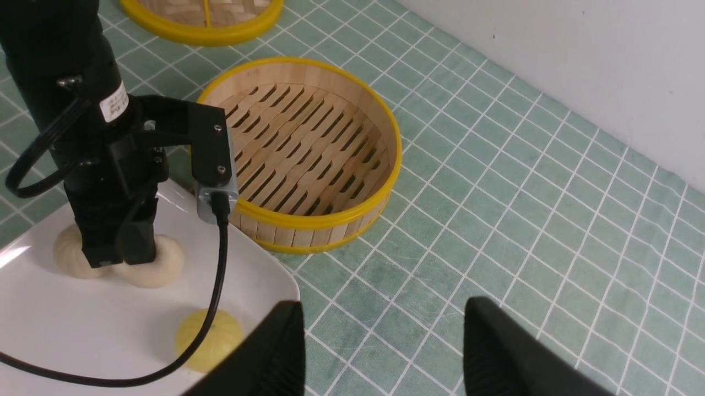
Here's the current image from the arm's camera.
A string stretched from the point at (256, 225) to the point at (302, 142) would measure 13.1 centimeters.
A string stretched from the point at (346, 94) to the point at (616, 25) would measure 35.1 centimeters.
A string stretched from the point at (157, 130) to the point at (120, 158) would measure 3.2 centimeters.
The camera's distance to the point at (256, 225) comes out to 48.7 centimeters.
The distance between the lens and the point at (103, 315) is 44.8 centimeters.
